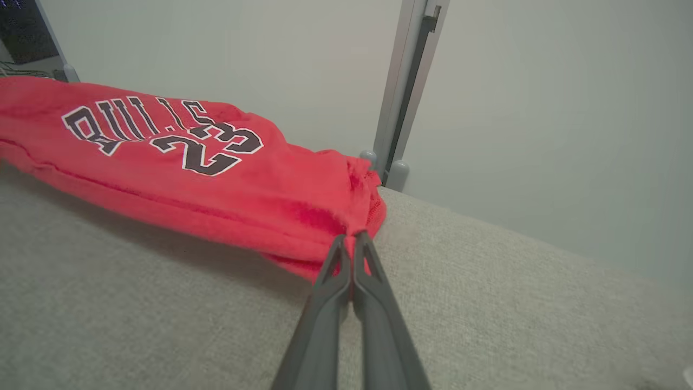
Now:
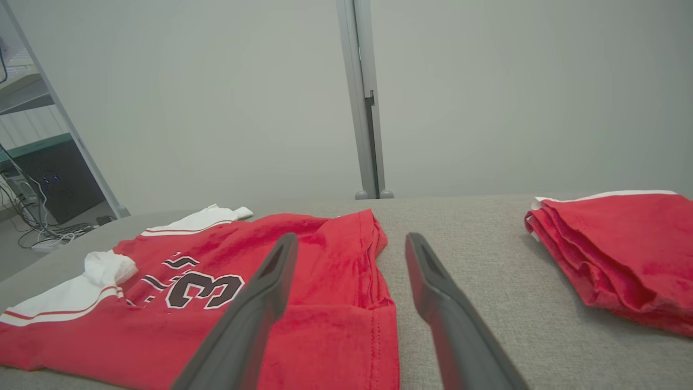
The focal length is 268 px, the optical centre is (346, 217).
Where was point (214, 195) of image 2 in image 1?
[181, 89]
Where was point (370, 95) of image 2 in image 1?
[434, 14]
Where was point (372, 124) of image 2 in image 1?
[418, 62]
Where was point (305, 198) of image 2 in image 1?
[295, 134]
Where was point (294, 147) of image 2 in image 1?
[299, 58]
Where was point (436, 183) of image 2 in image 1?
[469, 176]
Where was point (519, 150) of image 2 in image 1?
[597, 176]
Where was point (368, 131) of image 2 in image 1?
[409, 72]
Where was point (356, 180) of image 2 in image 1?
[368, 134]
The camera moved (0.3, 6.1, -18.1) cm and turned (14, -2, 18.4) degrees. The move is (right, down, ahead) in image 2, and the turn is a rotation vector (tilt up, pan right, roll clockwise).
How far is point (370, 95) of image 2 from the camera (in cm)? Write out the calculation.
Same point in image 1: (434, 14)
Lens distortion: small
Corrected for the turn = (434, 14) rotated by (-14, 2, -18.4) degrees = (381, 85)
Disparity in x = 381 − 370 = 11 px
Pixels from centre = 381 − 346 = 35 px
Depth = (focal length × move right − pixels from centre × move ahead) / disparity = (268 × 0.3 − 35 × (-18.1)) / 11 = (80.4 − (-633.5)) / 11 = 713.9 / 11 = 64.9 cm
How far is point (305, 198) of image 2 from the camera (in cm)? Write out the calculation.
Same point in image 1: (295, 134)
Lens distortion: small
Corrected for the turn = (295, 134) rotated by (-14, 2, -18.4) degrees = (294, 219)
Disparity in y = 219 − 198 = 21 px
Pixels from centre = 219 − 217 = 2 px
Depth = (focal length × move down − pixels from centre × move ahead) / disparity = (268 × 6.1 − 2 × (-18.1)) / 21 = (1634.8 − (-36.2)) / 21 = 1671 / 21 = 79.6 cm
